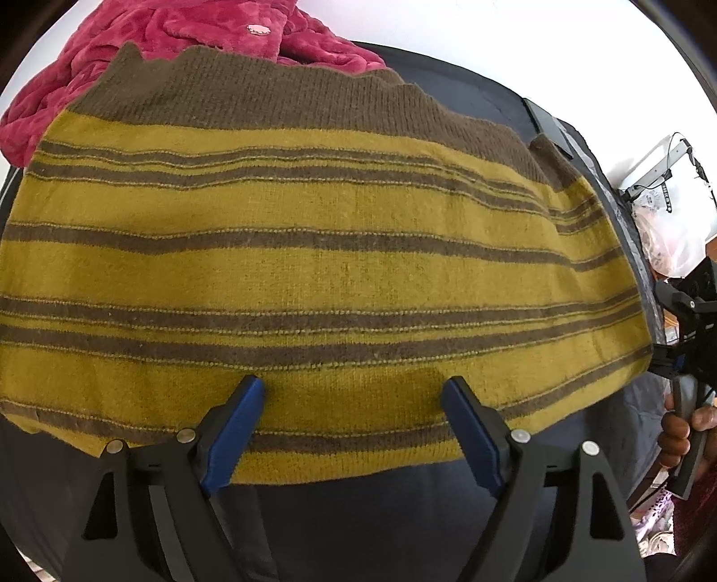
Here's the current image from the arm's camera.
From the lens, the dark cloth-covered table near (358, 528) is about 122 mm away.
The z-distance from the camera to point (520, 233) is 166 mm.
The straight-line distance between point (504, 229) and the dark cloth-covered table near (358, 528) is 215 mm.
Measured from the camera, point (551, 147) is 214 mm away.
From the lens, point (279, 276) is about 124 mm away.
